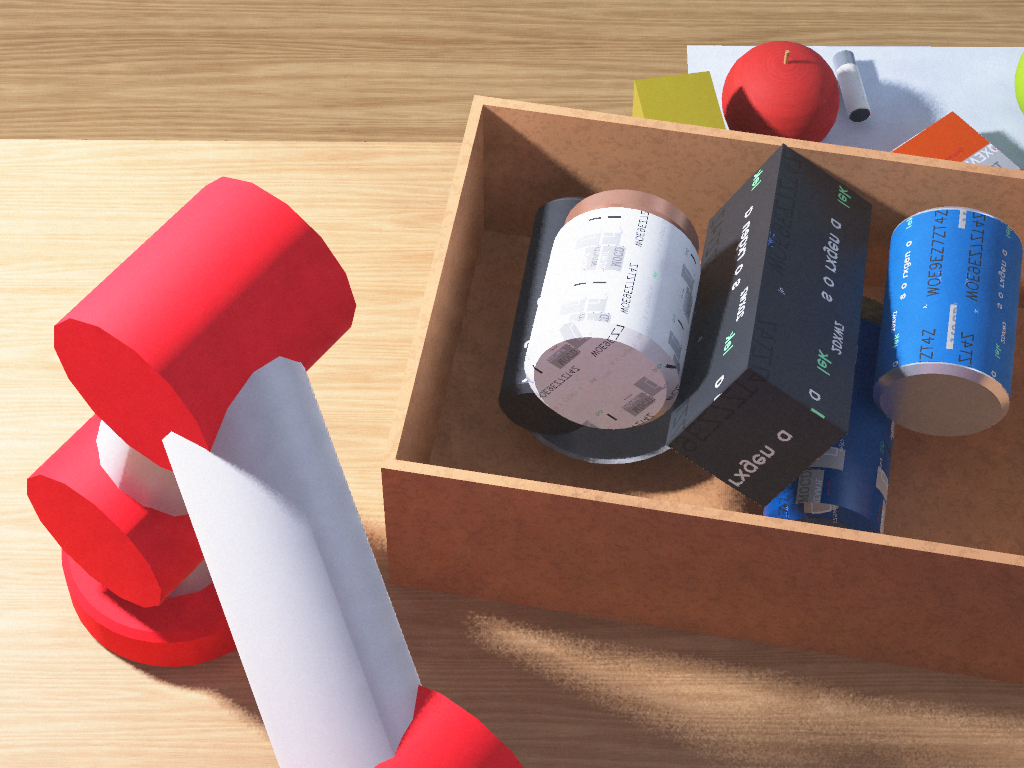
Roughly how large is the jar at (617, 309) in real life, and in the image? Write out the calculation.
True size ≈ 13.2 cm
Opposite edges: (589, 426), (646, 193)
Apparent size = √((646 − 589)² + (426 − 193)²) = 240 px
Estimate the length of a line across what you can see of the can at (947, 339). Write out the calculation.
True size ≈ 12.7 cm
Opposite edges: (937, 435), (962, 207)
Apparent size = √((962 − 937)² + (435 − 207)²) = 229 px
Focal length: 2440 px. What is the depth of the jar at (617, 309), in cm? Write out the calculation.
Distance = focal length × true size / apparent size = 2440 × 13.2 / 240 = 134.2 cm
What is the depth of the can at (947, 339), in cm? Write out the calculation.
Distance = focal length × true size / apparent size = 2440 × 12.7 / 229 = 135.3 cm
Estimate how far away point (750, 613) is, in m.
1.315
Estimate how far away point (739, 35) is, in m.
2.572
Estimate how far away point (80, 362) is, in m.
1.098
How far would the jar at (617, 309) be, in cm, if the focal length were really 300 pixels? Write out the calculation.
Distance = focal length × true size / apparent size = 300 × 13.2 / 240 = 16.5 cm
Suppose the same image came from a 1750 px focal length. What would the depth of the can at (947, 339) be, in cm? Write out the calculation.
Distance = focal length × true size / apparent size = 1750 × 12.7 / 229 = 97.1 cm
